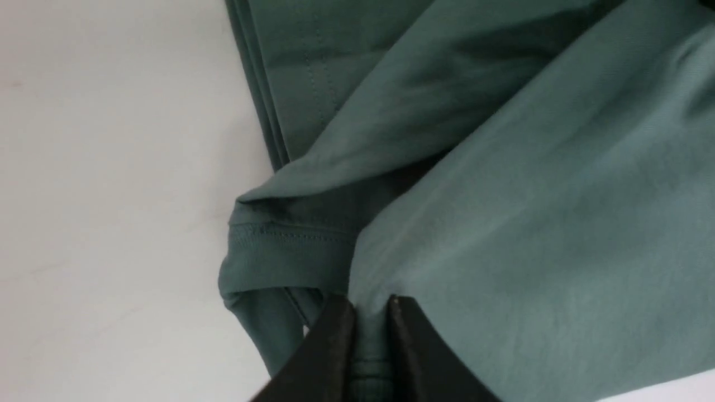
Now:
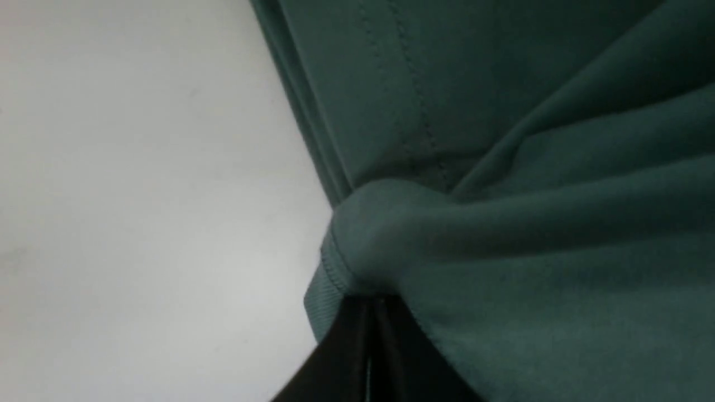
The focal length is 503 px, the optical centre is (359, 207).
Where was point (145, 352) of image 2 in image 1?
out of view
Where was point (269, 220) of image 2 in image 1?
out of view
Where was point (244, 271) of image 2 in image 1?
out of view
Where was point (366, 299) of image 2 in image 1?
on the gripper
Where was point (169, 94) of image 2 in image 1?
out of view
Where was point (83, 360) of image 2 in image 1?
out of view
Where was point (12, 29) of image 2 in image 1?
out of view
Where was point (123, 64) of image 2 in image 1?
out of view
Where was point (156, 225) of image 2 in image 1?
out of view
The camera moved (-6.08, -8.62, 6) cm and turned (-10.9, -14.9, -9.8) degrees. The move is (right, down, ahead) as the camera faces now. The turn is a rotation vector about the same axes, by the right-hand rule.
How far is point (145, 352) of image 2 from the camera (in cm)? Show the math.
Same point in image 1: out of view, so can't triangulate
Estimated depth ≈ 17.1 cm
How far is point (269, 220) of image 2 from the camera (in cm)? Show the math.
Same point in image 1: out of view, so can't triangulate
Estimated depth ≈ 14.2 cm
